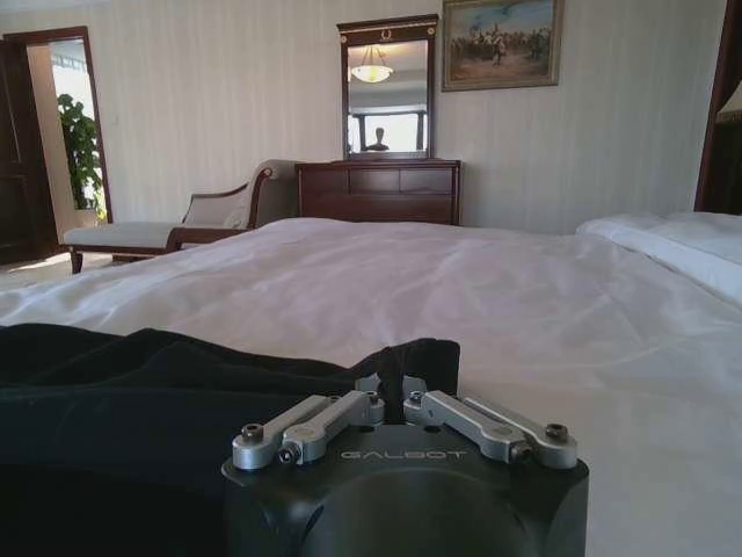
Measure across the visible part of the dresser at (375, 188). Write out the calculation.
True size ≈ 112.1 cm
Opposite edges: (300, 186), (458, 192)
Size in pixels = √((458 - 300)² + (192 - 186)²) = 158 px
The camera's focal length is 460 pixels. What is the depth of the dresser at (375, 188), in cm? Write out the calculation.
Distance from the camera = focal length · true size / size in pixels = 460 · 112.1 / 158 = 326.4 cm
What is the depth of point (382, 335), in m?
0.526
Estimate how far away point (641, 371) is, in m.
0.407
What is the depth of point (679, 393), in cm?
36.6
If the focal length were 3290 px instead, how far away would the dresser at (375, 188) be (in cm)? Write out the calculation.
Distance from the camera = focal length · true size / size in pixels = 3290 · 112.1 / 158 = 2334.2 cm
